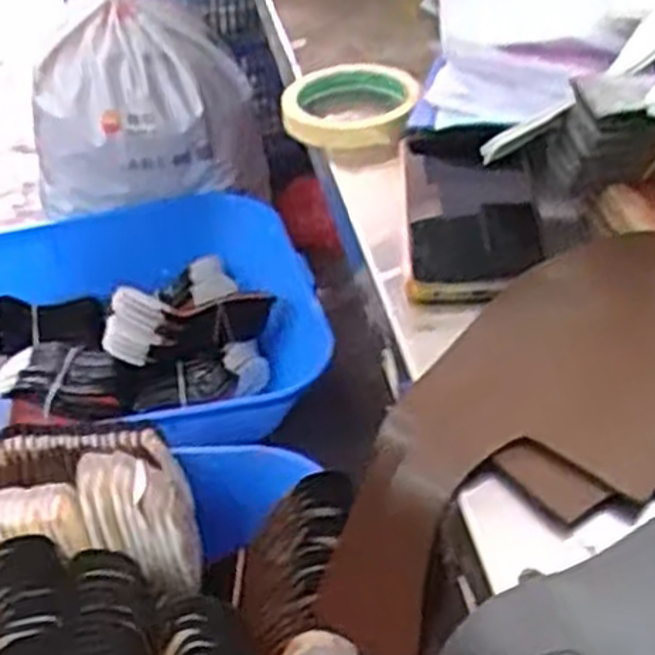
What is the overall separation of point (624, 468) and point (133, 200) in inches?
50.79

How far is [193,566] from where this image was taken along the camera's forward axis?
1.043 m

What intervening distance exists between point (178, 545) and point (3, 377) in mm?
523

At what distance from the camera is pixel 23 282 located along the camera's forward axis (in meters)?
1.578

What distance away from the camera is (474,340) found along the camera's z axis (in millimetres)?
487

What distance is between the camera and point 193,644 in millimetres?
867

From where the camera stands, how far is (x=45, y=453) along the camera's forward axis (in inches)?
43.02

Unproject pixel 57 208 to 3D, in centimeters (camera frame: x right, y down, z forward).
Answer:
(-46.4, -20.3, 162.7)

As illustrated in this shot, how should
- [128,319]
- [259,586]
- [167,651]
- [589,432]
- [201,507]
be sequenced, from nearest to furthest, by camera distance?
[589,432]
[167,651]
[259,586]
[201,507]
[128,319]

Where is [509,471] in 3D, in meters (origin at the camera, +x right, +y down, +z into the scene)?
(0.077, 0.063, 0.429)

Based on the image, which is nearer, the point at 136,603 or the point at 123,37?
the point at 136,603

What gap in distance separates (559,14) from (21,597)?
0.712m

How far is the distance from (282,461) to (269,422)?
0.094 m

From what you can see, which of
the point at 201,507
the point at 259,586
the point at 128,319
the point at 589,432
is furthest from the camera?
the point at 128,319

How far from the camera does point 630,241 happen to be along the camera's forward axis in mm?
521

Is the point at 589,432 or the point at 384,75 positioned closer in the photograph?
the point at 589,432

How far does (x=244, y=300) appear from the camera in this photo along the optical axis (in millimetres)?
1452

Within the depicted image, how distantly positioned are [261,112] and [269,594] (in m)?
1.065

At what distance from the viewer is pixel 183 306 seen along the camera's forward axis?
57.33 inches

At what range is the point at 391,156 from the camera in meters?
0.672

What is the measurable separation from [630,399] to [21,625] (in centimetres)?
68.8

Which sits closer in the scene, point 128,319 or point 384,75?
point 384,75

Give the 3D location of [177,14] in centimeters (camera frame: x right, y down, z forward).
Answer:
(-24.8, -51.0, 158.3)
